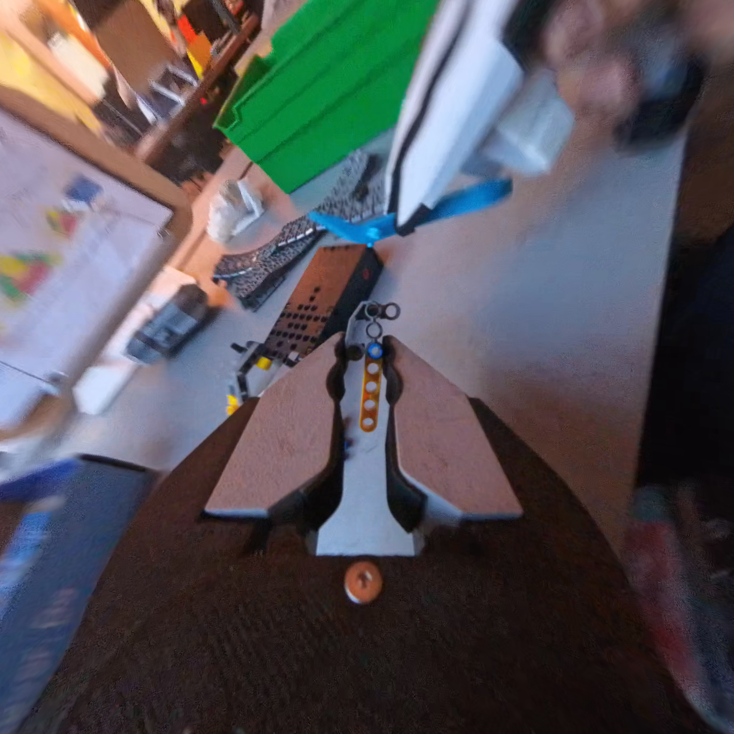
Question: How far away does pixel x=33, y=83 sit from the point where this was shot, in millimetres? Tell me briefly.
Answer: The scene depth at pixel x=33, y=83 is 4346 millimetres.

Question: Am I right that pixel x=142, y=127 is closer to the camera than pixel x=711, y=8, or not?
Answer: no

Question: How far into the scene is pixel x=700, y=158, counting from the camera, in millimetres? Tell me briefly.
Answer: The scene depth at pixel x=700, y=158 is 828 millimetres.

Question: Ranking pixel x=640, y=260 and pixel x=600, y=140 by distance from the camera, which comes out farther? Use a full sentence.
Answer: In this photo, of pixel x=640, y=260 and pixel x=600, y=140, the more distant one is pixel x=600, y=140.

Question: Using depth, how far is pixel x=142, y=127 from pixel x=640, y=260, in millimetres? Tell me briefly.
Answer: The straight-line distance between pixel x=142, y=127 and pixel x=640, y=260 is 3078 millimetres.

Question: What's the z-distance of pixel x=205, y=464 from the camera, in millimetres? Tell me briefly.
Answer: The distance between the lens and pixel x=205, y=464 is 74 millimetres.

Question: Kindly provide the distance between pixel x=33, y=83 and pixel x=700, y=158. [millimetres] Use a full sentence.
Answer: A straight line from pixel x=33, y=83 to pixel x=700, y=158 would be 7456 millimetres long.

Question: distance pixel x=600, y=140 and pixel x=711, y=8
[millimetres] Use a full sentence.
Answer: The real-world distance between pixel x=600, y=140 and pixel x=711, y=8 is approximately 66 millimetres.

